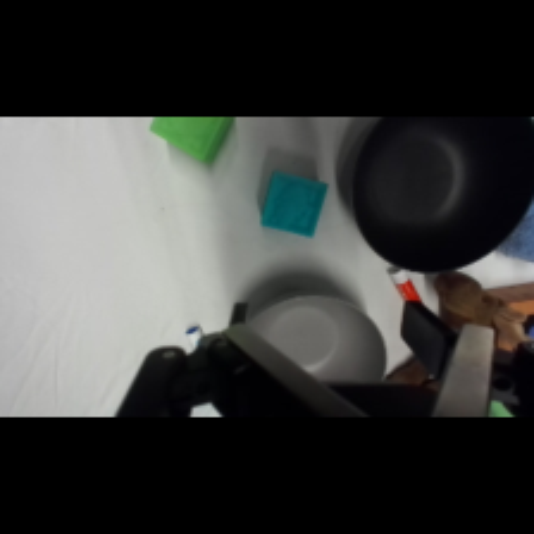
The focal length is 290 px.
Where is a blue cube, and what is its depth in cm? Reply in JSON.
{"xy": [294, 203], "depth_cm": 28.9}
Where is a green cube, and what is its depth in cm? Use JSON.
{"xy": [201, 137], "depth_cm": 27.1}
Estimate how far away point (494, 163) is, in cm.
29.9
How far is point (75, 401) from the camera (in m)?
0.410
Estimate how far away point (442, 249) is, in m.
0.318
